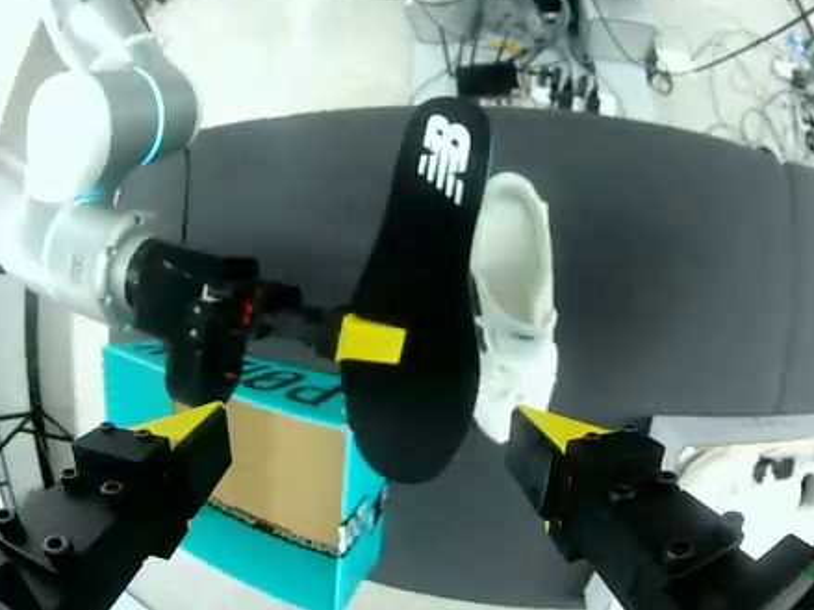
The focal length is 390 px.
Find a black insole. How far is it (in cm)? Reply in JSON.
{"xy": [410, 410], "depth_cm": 23.2}
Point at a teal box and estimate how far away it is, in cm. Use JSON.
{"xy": [290, 523], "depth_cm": 50.7}
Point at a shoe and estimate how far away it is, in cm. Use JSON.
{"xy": [512, 236], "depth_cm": 37.2}
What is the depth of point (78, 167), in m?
0.227
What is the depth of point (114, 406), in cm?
47.8
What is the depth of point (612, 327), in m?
0.398
